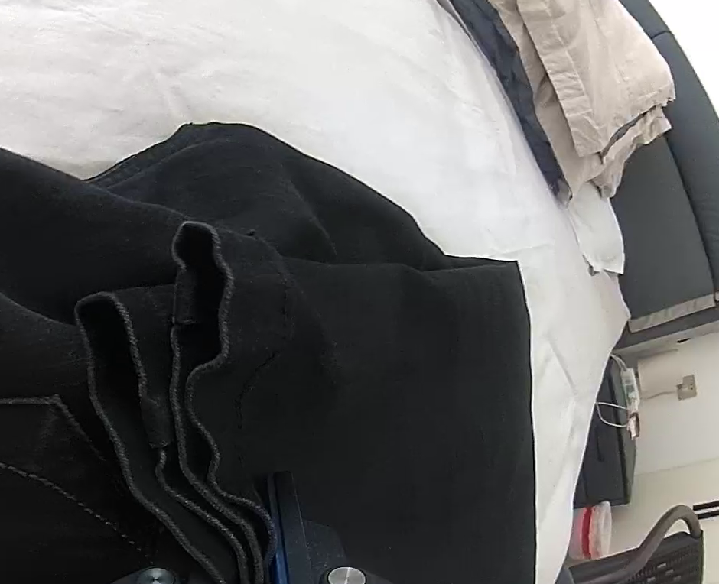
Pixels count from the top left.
camera proximity the spot at pixel (423,170) vs the spot at pixel (566,175):
The spot at pixel (423,170).
farther from lens, the spot at pixel (209,194) or the spot at pixel (26,491):
The spot at pixel (209,194).
point-to-point distance the spot at pixel (209,194)–the spot at pixel (423,170):
22.6 centimeters.
nearer to lens (the spot at pixel (149,11) / the white bed sheet at (34,27)):
The white bed sheet at (34,27).
the spot at pixel (215,66) depth (from camera):
20.5 centimeters.
depth of the spot at pixel (483,86):
76.4 centimeters.
distance from the spot at pixel (149,11) to the white bed sheet at (34,27):
6.5 centimeters.
